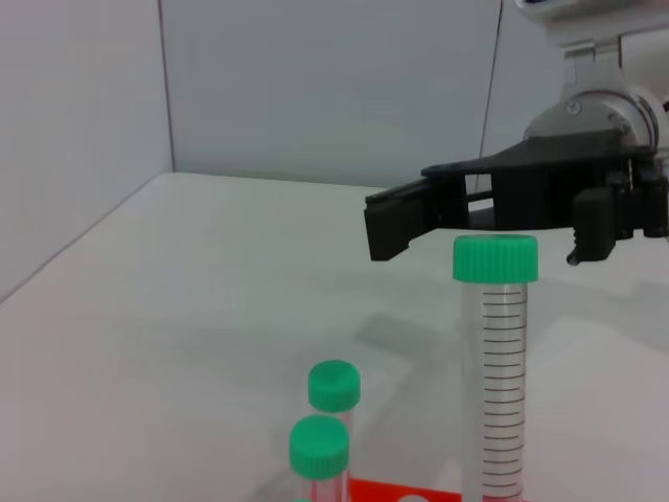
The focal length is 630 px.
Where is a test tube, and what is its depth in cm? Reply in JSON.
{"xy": [319, 438], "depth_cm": 21.8}
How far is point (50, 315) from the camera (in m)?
0.496
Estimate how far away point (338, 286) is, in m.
0.555
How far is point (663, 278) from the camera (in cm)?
59.2
